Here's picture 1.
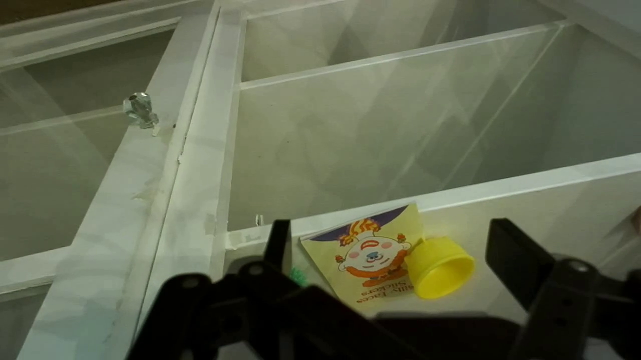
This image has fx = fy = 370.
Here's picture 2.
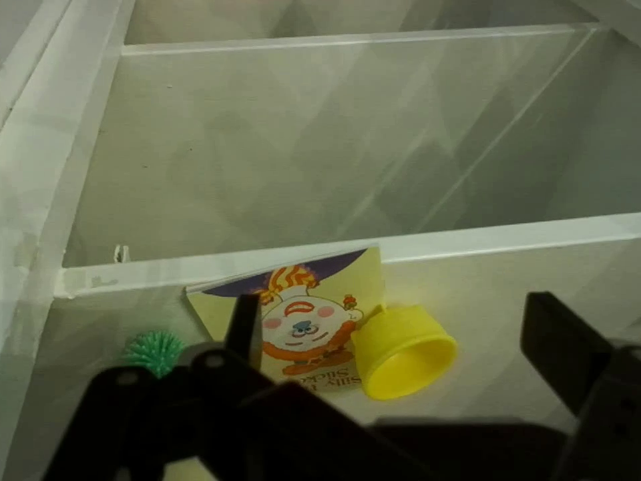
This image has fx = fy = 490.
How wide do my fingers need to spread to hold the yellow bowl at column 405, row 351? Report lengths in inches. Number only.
2.2
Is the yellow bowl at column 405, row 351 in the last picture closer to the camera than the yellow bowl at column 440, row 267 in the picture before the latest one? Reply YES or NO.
YES
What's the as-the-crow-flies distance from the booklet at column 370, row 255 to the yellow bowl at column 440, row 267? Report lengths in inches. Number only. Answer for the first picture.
2.5
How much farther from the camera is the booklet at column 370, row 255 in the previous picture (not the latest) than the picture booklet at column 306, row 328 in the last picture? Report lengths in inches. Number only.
2.0
